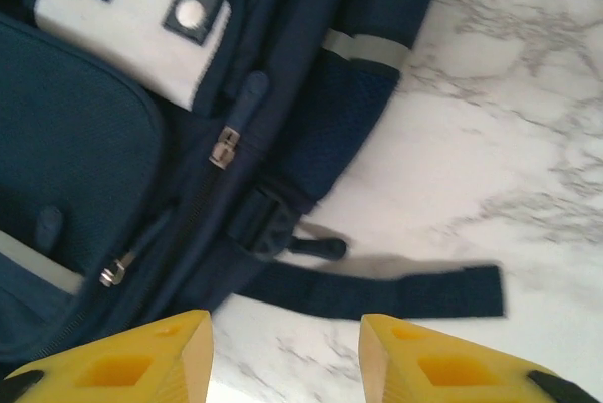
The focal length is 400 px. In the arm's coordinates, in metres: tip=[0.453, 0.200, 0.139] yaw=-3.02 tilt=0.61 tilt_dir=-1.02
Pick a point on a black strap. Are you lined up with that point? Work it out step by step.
Black strap: pixel (364, 291)
Going straight down, the gripper lands at: (352, 266)
Offset right in the picture: about 0.007 m
Offset up in the picture: about -0.012 m
Picture right, in the arm's axes = (cos(yaw), sin(yaw)) = (cos(-3.02), sin(-3.02)) = (-0.993, -0.121)
Picture up, in the arm's axes = (-sin(yaw), cos(yaw)) = (0.121, -0.993)
Move = offset right * picture right + offset up * picture up = 0.007 * (-0.993, -0.121) + (-0.012) * (0.121, -0.993) = (-0.008, 0.011) m
Target = tip + move = (0.453, 0.200) + (-0.008, 0.011) = (0.445, 0.211) m
Distance to move = sqrt((-0.008)^2 + 0.011^2) = 0.014 m
Lined up (within 0.02 m)? 0.014 < 0.02, so yes
